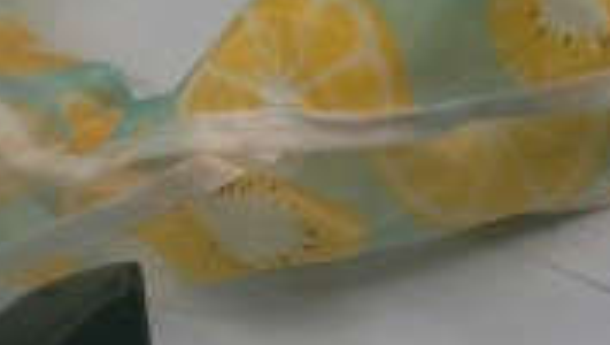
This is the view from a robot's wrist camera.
What's the distance to the spot at (x=167, y=201) from the camera position? Report lengths in millimetres. 142mm
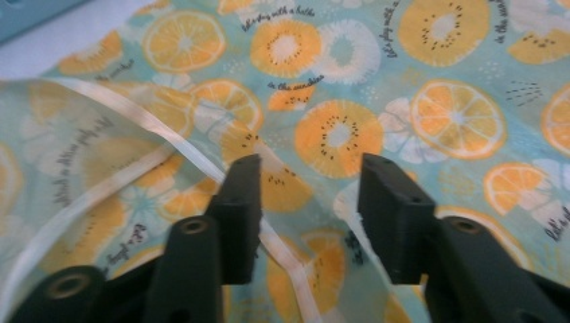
What's the distance to the spot at (x=277, y=199) from the camera position? Report lengths in millimetres. 144mm
